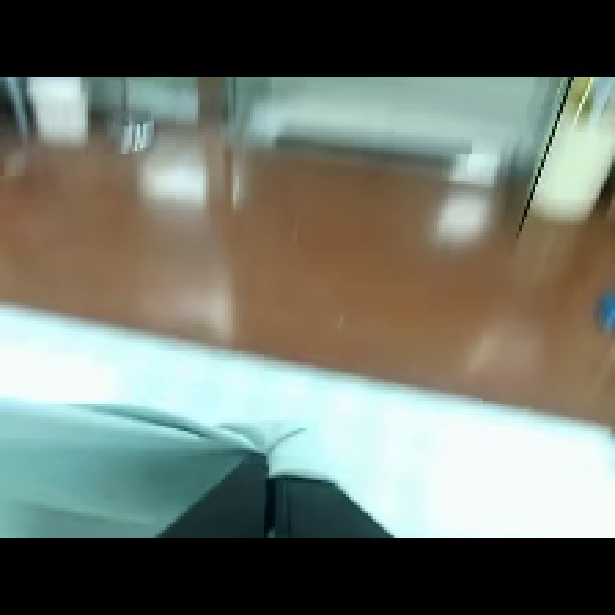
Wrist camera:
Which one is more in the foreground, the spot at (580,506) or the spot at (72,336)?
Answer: the spot at (580,506)
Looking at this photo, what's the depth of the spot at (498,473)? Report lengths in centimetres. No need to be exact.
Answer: 81 cm
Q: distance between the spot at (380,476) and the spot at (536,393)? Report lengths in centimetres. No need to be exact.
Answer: 30 cm
